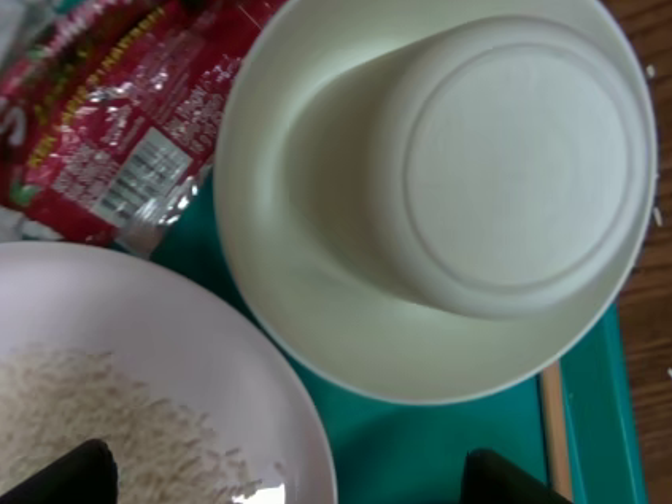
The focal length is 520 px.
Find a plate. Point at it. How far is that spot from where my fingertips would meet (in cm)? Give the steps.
Where the fingertips would meet: at (285, 469), depth ≈ 9.5 cm
Plate: at (404, 353), depth ≈ 15.2 cm
Forward = object depth − fingertip depth = 15.2 − 9.5 = 5.7 cm
Right of the fingertips ≈ 3.4 cm
Down from the fingertips ≈ -1.4 cm
Total distance = √(forward² + right² + down²) = √(5.7² + 3.4² + (-1.4)²) = 6.8 cm
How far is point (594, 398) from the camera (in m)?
0.196
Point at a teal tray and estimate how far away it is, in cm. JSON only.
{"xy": [401, 444], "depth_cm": 20.1}
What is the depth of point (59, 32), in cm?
12.8
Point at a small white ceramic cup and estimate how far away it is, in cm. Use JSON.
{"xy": [491, 148], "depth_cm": 9.4}
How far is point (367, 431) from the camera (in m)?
0.199
